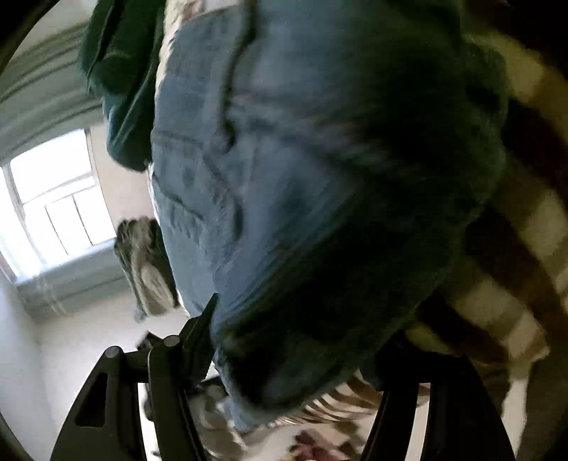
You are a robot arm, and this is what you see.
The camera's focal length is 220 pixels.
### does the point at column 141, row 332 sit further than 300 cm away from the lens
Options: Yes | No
No

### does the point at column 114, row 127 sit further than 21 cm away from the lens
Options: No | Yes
Yes

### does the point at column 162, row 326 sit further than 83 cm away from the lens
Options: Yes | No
Yes

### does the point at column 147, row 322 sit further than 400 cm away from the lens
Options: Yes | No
No

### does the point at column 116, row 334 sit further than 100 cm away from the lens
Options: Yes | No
Yes

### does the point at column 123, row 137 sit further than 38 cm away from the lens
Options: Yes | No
Yes

